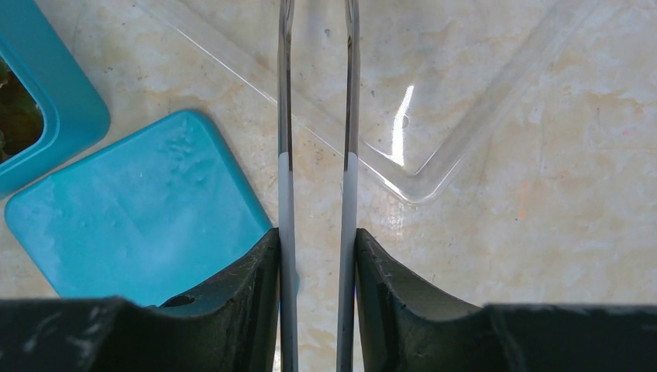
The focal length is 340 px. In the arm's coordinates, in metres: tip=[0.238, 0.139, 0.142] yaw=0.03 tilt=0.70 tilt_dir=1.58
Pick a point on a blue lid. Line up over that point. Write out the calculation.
Blue lid: pixel (144, 217)
Spot straight below the gripper: (320, 187)
Offset right in the image ~ -0.142 m
Offset up in the image ~ -0.023 m
Image right, in the arm's axes = (cos(yaw), sin(yaw)) = (cos(0.03), sin(0.03)) = (1.000, 0.030)
Image up, in the arm's axes = (-sin(yaw), cos(yaw)) = (-0.030, 1.000)
Move = offset right * image right + offset up * image up = -0.142 * (1.000, 0.030) + (-0.023) * (-0.030, 1.000) = (-0.141, -0.027) m
Target = tip + move = (0.238, 0.139) + (-0.141, -0.027) = (0.097, 0.112) m
Distance to move = sqrt((-0.141)**2 + (-0.027)**2) = 0.144 m
Lined up already (within 0.02 m)? 0.144 >= 0.02, so no
